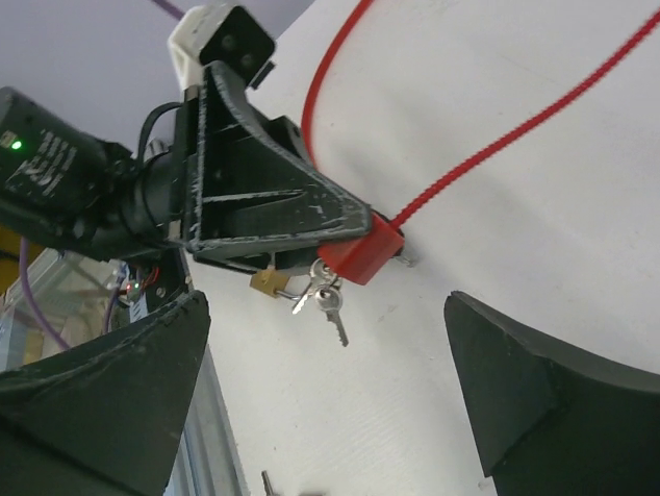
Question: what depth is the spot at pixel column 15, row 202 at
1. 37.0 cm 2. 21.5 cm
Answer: 2.

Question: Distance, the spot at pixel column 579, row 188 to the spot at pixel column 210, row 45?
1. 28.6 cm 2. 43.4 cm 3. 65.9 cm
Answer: 1.

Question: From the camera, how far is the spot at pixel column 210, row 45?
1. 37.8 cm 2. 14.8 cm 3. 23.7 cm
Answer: 3.

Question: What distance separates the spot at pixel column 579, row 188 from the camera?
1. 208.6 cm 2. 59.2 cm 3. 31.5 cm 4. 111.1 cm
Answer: 3.

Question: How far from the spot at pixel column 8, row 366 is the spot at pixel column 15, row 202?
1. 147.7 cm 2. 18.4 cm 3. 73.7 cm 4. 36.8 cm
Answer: 3.

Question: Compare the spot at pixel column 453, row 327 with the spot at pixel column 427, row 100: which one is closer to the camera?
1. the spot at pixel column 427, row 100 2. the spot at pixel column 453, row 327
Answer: 2.

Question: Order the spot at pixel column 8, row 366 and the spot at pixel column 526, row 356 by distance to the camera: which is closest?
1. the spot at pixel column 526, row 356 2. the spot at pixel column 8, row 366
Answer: 1.

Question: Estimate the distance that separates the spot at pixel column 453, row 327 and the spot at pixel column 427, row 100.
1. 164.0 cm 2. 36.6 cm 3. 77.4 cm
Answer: 2.

